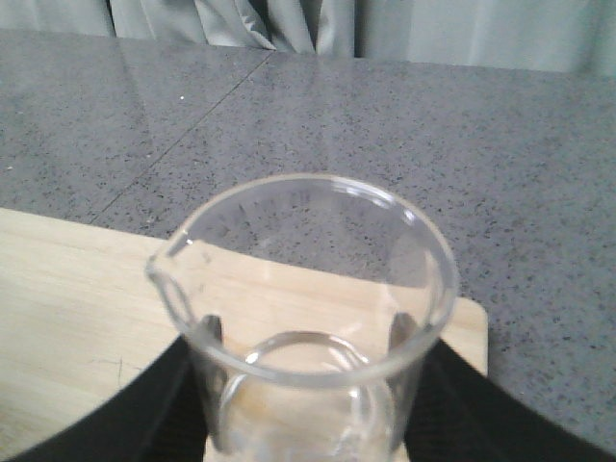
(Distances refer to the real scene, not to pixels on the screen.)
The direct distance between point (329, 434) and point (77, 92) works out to 43.1 cm.
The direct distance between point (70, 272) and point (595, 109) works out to 38.2 cm.
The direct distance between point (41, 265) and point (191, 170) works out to 12.0 cm.
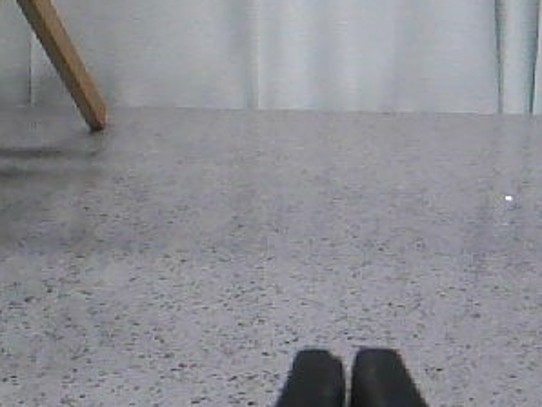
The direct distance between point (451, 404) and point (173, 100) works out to 46.0 cm.
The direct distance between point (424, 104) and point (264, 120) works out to 12.9 cm.
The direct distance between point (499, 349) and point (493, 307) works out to 3.7 cm.
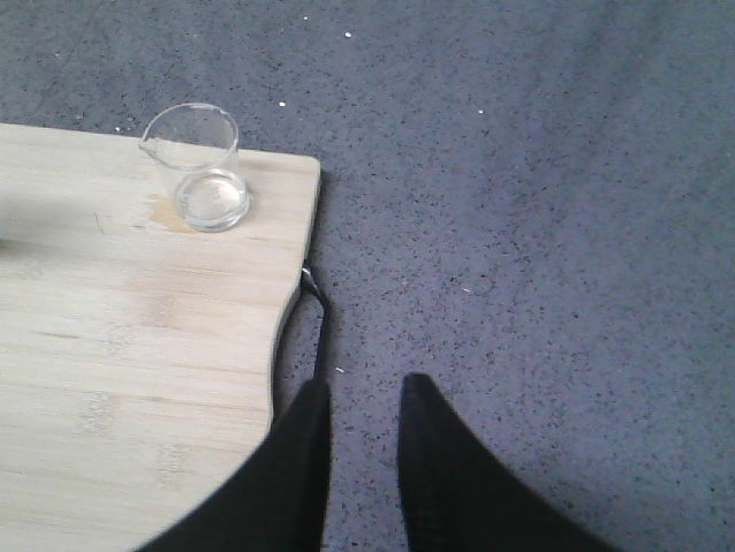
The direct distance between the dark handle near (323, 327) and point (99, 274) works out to 13.0 cm.
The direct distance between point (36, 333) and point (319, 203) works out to 18.1 cm.
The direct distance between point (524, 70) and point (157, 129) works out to 30.2 cm.
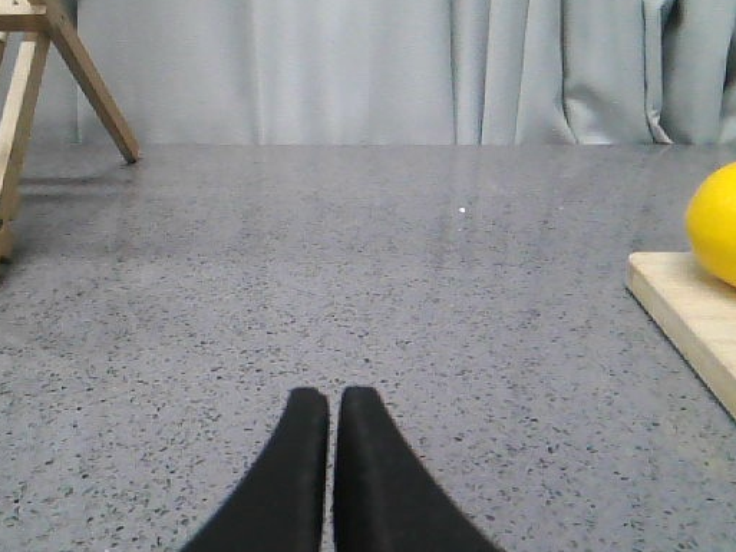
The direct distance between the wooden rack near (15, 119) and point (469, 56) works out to 42.2 cm.
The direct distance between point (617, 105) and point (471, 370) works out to 46.0 cm.
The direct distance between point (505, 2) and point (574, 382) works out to 44.0 cm.
